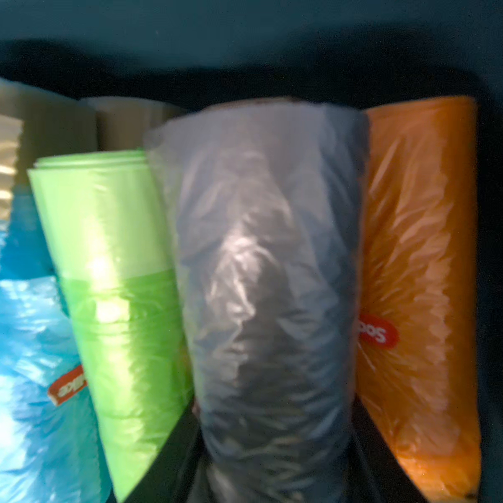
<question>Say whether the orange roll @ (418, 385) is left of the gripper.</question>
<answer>No.</answer>
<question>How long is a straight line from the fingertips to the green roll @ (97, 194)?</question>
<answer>The green roll @ (97, 194) is located 80 millimetres from the end effector's fingertips.</answer>
